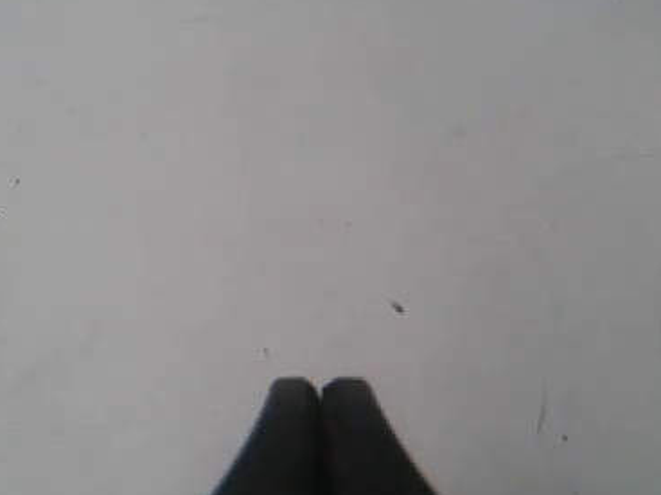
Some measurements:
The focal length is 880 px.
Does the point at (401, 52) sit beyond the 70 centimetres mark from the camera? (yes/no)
No
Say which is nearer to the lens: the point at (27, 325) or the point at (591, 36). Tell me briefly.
The point at (27, 325), it seems.
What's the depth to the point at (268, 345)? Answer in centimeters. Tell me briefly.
Depth: 24.2 centimetres.
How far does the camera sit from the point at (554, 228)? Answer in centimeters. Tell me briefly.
25.7 centimetres or so.
